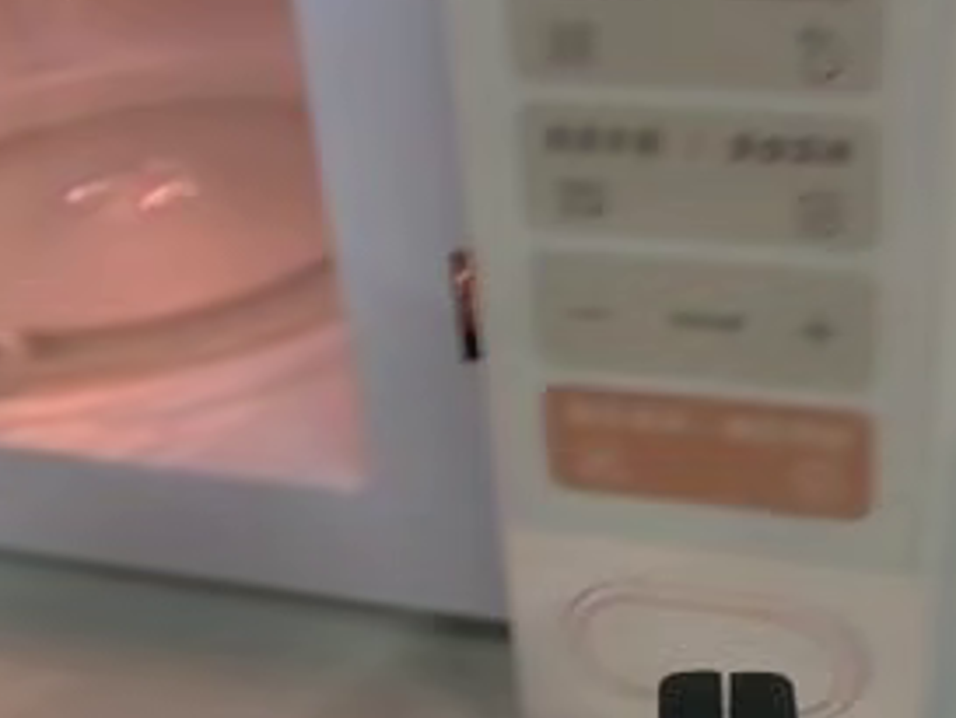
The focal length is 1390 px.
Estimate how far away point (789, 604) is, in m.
0.25
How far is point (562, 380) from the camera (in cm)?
24.0
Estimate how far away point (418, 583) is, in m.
0.30
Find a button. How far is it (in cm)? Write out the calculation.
Pixel: (625, 313)
Edges: (538, 309), (873, 334)
Span in the image = sqrt((873 - 538)^2 + (334 - 309)^2) = 336 px
Physical span ≈ 5.6 cm
Depth = focal length * physical span / span in the image = 1390 * 5.6 / 336 = 23.2 cm
